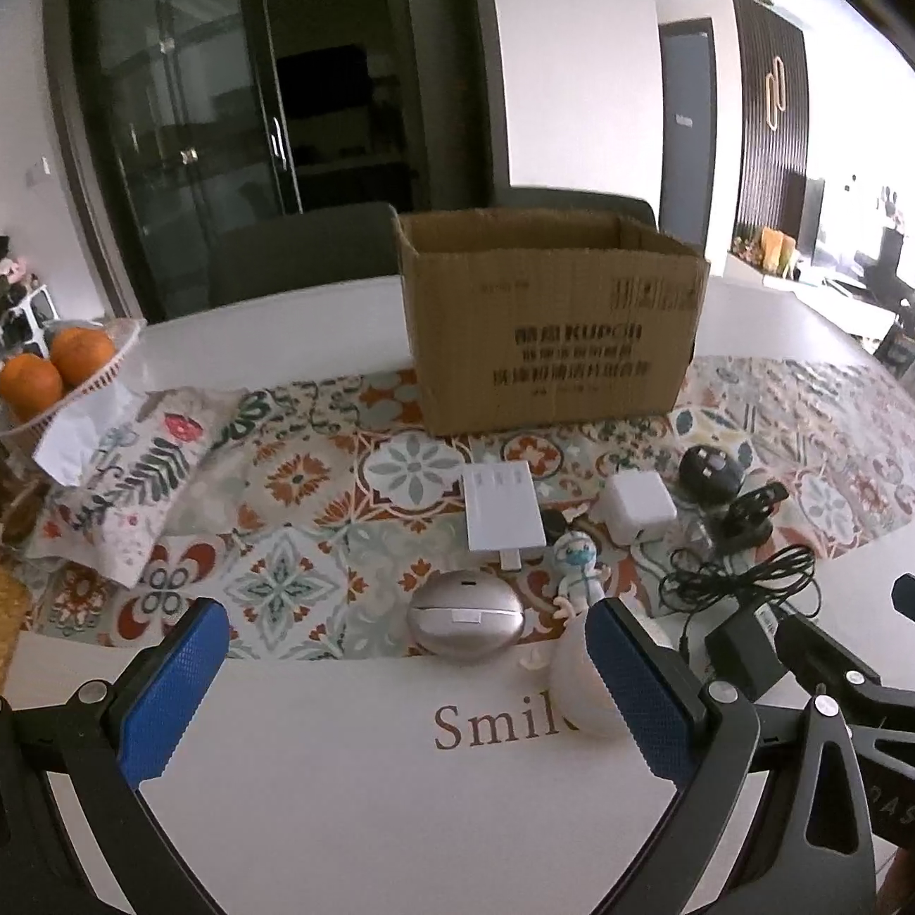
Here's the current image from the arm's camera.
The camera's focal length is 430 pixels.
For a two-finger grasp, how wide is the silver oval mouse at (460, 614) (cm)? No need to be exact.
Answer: My estimate is 6 cm.
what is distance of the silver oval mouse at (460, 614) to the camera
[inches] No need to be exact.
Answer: 8 in, roughly.
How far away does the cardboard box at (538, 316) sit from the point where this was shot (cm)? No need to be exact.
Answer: Close to 27 cm.
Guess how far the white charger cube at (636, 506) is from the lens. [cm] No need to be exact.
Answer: About 25 cm.
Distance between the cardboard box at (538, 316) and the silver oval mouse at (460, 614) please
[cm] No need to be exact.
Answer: About 20 cm apart.
